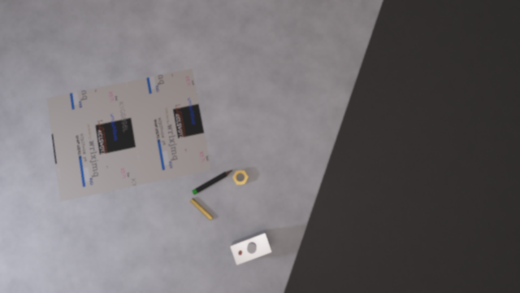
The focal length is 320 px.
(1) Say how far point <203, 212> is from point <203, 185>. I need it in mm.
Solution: approx. 49 millimetres
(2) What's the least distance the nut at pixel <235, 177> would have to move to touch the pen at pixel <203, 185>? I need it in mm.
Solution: approx. 7 millimetres
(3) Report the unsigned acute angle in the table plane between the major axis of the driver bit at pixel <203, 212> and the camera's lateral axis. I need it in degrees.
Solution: approx. 42 deg
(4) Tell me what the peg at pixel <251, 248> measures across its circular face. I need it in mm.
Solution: approx. 17 millimetres
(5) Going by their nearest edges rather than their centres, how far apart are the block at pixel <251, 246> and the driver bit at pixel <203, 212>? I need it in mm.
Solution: approx. 58 millimetres
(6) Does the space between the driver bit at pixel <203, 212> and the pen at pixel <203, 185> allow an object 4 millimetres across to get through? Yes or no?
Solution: yes
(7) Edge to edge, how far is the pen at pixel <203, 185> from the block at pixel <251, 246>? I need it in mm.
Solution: approx. 112 millimetres
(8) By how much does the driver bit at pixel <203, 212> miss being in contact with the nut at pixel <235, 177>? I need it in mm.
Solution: approx. 75 millimetres
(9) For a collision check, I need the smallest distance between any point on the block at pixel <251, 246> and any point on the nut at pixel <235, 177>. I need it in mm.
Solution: approx. 94 millimetres
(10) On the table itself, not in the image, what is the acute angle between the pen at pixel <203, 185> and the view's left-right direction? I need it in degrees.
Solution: approx. 30 deg
